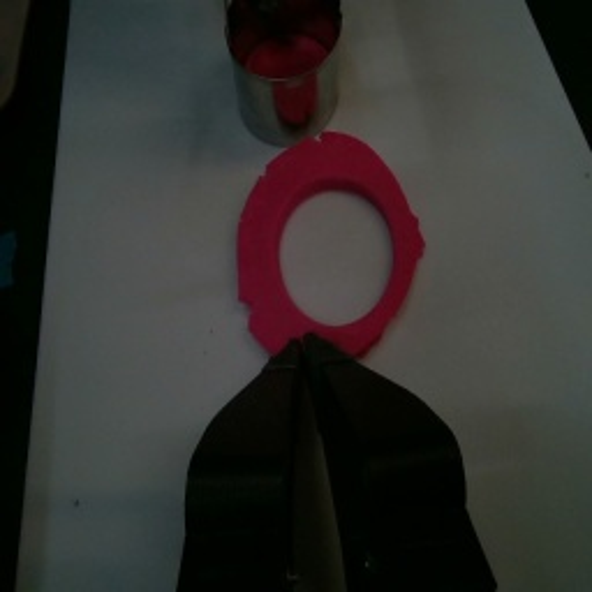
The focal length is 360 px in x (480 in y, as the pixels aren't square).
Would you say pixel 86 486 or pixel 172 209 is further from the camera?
pixel 172 209

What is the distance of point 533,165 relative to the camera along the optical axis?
17.6cm

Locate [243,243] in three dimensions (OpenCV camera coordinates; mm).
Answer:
(-24, -18, 169)

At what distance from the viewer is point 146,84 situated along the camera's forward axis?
207mm

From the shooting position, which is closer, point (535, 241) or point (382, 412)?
point (382, 412)

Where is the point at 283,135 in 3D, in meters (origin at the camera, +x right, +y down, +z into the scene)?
(-0.007, -0.061, 0.183)

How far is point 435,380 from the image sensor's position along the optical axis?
0.494 ft

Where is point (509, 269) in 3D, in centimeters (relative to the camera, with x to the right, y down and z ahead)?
(9.7, -0.9, 16.2)

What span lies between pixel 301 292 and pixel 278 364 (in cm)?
5.2

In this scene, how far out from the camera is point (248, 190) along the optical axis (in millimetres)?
182

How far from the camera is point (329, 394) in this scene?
0.104m

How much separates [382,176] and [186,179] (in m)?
0.100

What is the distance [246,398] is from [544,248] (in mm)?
148

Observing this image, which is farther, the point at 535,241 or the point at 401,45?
the point at 401,45

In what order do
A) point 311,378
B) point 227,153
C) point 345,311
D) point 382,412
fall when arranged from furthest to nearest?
point 227,153 → point 345,311 → point 311,378 → point 382,412

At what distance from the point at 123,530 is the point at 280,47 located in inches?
7.51

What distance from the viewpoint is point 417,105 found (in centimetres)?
19.0

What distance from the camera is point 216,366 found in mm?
158

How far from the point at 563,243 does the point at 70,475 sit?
9.03 inches

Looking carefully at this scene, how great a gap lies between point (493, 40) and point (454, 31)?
22 millimetres

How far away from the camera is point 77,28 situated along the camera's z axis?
0.735 feet

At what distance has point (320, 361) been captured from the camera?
0.119 metres

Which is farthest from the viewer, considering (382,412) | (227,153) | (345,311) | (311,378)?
(227,153)
